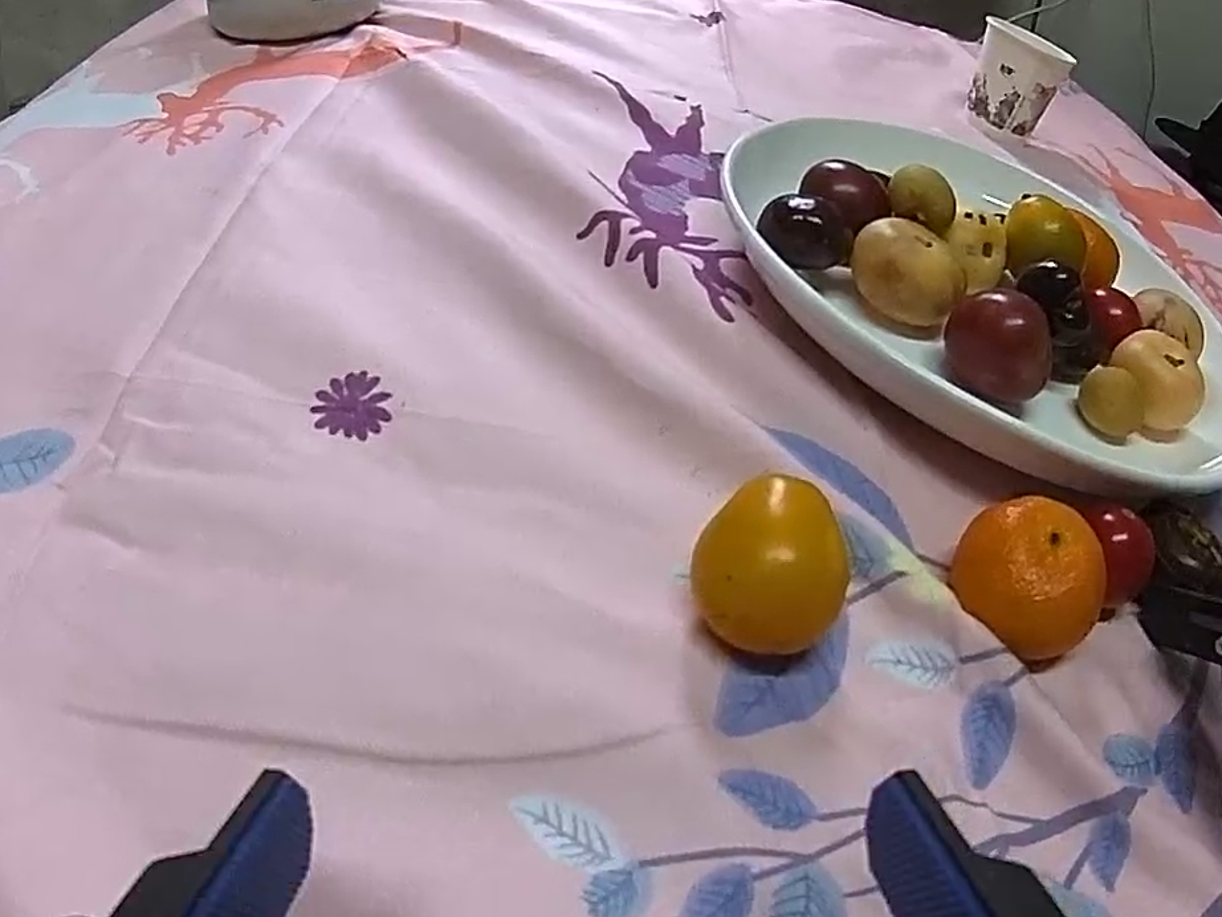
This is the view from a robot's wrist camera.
How wide must the gripper open to fit around the yellow fruit at <772, 565>, in centimeters?

3.8 centimetres

How far does the red tomato at <1123, 545> lie from the point of view of this shot, in centimeters?

20.2 centimetres

How far off is the dark round fruit at <1189, 537> from whoever took this picture, in centimeters?

21.4 centimetres

